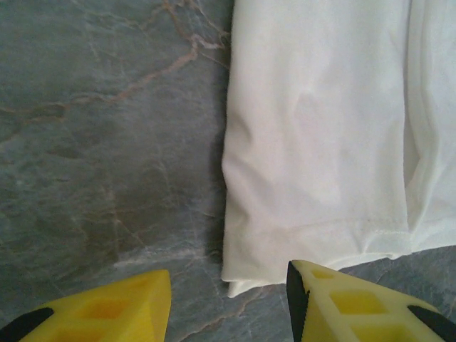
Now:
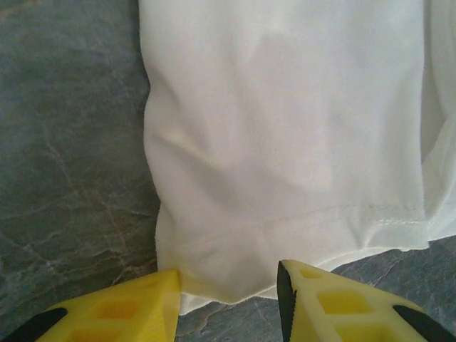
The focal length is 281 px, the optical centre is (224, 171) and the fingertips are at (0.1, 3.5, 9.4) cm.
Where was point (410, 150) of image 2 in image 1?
[395, 179]
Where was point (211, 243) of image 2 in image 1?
[257, 240]
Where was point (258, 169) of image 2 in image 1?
[293, 187]
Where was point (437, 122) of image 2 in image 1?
[414, 159]
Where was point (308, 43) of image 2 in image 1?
[327, 99]
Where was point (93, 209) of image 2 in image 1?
[180, 209]
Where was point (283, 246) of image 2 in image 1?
[305, 247]
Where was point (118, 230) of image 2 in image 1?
[193, 227]
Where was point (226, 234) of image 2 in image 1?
[268, 234]
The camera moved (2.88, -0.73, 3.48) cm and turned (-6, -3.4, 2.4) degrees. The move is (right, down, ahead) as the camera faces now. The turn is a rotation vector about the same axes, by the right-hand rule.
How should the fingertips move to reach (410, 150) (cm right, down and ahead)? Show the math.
In image 1: (395, 179)
Lens distortion: small
Without the rotation = (395, 179) rotated by (6, 3.4, -2.4) degrees = (419, 141)
Shift in x = 419 − 410 = 9 px, too small to triangulate
Depth ≈ 13.2 cm
Right of the camera ≈ 8.9 cm
Down from the camera ≈ -1.0 cm
From the fingertips = (right, down, depth) − fingertips = (8.9, -1.0, 13.2) − (0.1, 3.5, 9.4) = (8.8, -4.5, 3.8) cm
Would the fingertips close on that exact spot? no
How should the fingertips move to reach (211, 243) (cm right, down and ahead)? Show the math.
In image 1: (257, 240)
Lens distortion: small
Without the rotation = (257, 240) rotated by (6, 3.4, -2.4) degrees = (275, 208)
Shift in x = 275 − 211 = 64 px
Pixels from centre = 275 − 224 = 51 px
Depth = (focal length × move right − pixels from centre × move ahead) / shift = (281 × 2.88 − 51 × 3.48) / 64 = (809.28 − 177.48) / 64 = 631.8 / 64 = 9.9 cm
Right of the camera = (x − centre x) × depth / focal length = (211 − 224) × 9.9 / 281 = -0.5 cm
Down from the camera = (y − centre y) × depth / focal length = (243 − 171) × 9.9 / 281 = 2.5 cm
From the fingertips = (right, down, depth) − fingertips = (-0.5, 2.5, 9.9) − (0.1, 3.5, 9.4) = (-0.6, -1.0, 0.5) cm
Would the fingertips close on that exact spot? maybe
